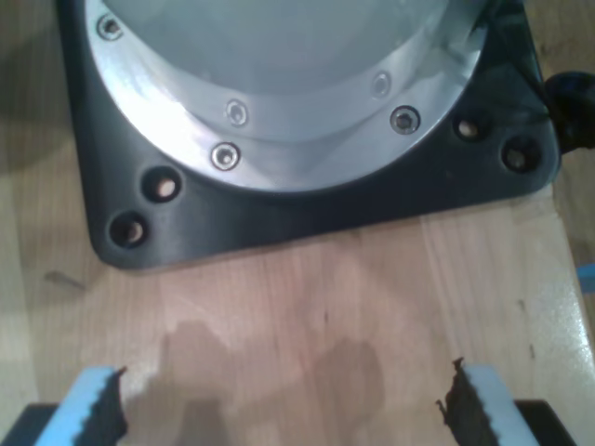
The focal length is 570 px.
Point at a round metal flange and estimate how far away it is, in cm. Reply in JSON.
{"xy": [312, 155], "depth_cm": 14.9}
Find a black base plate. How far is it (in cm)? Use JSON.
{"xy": [449, 172], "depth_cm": 17.3}
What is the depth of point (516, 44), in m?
0.166
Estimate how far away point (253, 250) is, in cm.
17.9
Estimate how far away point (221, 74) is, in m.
0.100
